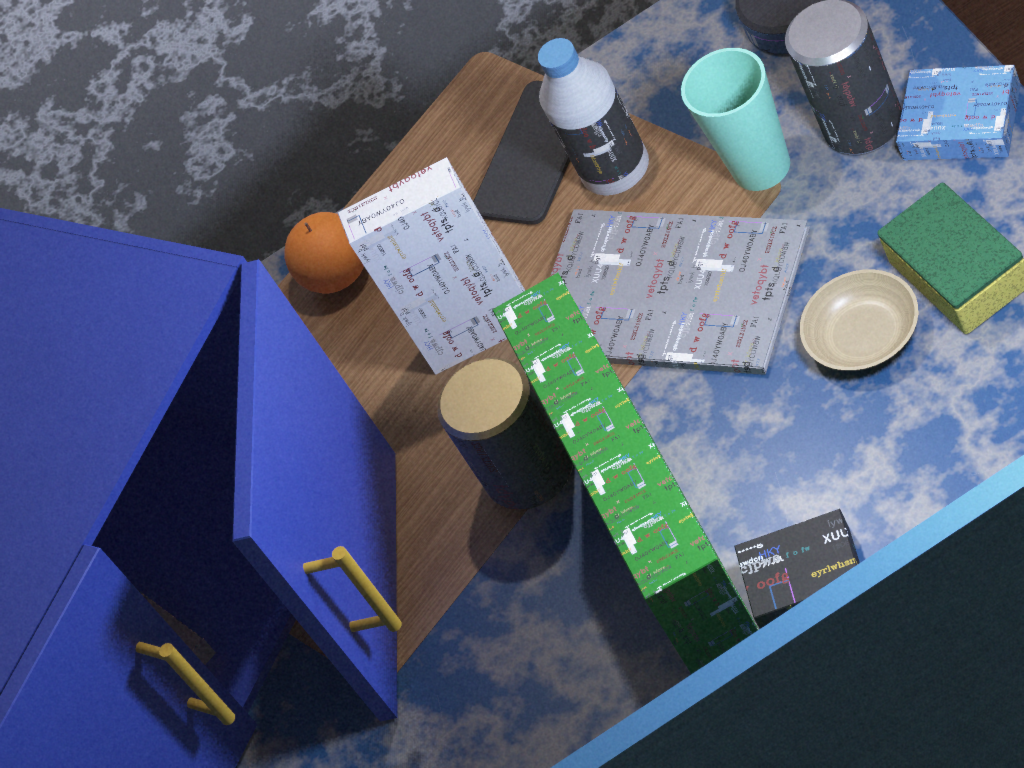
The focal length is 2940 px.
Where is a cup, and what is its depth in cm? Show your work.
Position in the image: (738, 116)
Opposite edges: (714, 51), (753, 190)
Size in pixels = √((753 − 714)² + (190 − 51)²) = 144 px
True size ≈ 12.1 cm
Distance = focal length × true size / size in pixels = 2940 × 12.1 / 144 = 247.0 cm
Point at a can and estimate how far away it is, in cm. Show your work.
Position in the image: (504, 433)
Opposite edges: (463, 368), (549, 498)
Size in pixels = √((549 − 463)² + (498 − 368)²) = 156 px
True size ≈ 12.4 cm
Distance = focal length × true size / size in pixels = 2940 × 12.4 / 156 = 233.7 cm
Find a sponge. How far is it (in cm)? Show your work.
Position in the image: (954, 257)
Opposite edges: (905, 210), (1005, 304)
Size in pixels = √((1005 − 905)² + (304 − 210)²) = 137 px
True size ≈ 10.8 cm
Distance = focal length × true size / size in pixels = 2940 × 10.8 / 137 = 231.8 cm
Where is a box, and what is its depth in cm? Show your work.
Position in the image: (434, 263)
Opposite edges: (385, 297), (491, 234)
Size in pixels = √((491 − 385)² + (297 − 234)²) = 123 px
True size ≈ 9.8 cm
Distance = focal length × true size / size in pixels = 2940 × 9.8 / 123 = 234.2 cm
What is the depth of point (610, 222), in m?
2.396
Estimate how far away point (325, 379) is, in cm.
222.4
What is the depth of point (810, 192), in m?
2.354
